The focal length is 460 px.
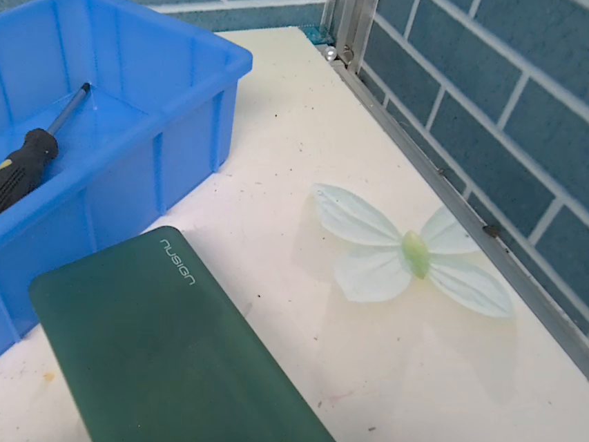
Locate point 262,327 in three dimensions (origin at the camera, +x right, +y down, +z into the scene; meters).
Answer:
(-0.016, 0.047, 0.216)

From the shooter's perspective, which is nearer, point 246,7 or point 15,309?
point 15,309

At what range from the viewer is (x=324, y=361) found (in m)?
0.21

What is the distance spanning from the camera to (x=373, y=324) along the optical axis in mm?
232

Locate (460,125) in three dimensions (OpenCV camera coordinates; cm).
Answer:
(11.9, -6.4, 39.0)

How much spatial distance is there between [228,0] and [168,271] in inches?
12.63

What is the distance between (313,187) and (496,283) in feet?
0.36

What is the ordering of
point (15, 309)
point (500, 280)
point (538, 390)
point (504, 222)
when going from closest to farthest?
point (15, 309) < point (538, 390) < point (500, 280) < point (504, 222)

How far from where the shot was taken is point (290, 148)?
0.32 metres

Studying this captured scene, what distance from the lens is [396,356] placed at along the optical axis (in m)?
0.22

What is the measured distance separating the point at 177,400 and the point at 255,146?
18.9 centimetres

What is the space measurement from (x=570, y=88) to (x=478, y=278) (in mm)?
121

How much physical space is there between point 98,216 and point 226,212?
8.1cm

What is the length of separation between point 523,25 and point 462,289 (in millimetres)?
169

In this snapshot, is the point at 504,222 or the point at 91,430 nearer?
the point at 91,430

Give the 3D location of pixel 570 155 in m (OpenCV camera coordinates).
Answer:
(0.155, -0.033, 0.313)

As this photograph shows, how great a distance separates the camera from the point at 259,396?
170mm

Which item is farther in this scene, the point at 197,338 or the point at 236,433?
the point at 197,338

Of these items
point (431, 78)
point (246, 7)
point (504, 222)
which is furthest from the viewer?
point (246, 7)

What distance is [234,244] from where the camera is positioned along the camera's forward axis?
24.9 cm

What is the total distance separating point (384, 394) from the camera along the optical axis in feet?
0.68

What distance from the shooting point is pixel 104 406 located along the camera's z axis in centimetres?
14.9

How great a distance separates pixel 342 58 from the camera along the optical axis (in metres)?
0.50
